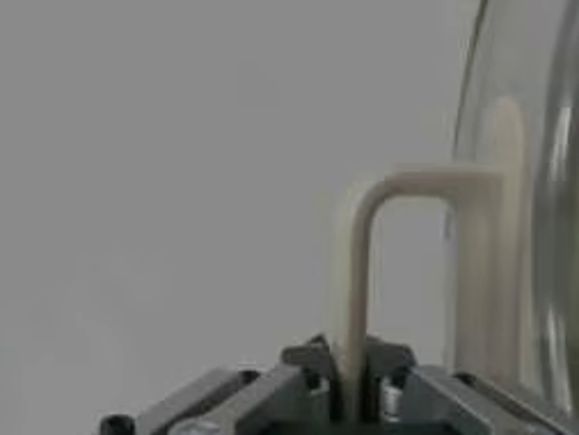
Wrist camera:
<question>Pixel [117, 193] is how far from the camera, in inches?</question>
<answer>20 in</answer>
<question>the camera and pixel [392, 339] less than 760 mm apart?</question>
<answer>yes</answer>
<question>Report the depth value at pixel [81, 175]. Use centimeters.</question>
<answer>51 cm</answer>
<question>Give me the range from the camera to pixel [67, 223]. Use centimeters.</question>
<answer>51 cm</answer>
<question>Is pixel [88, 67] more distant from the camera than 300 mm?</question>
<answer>yes</answer>
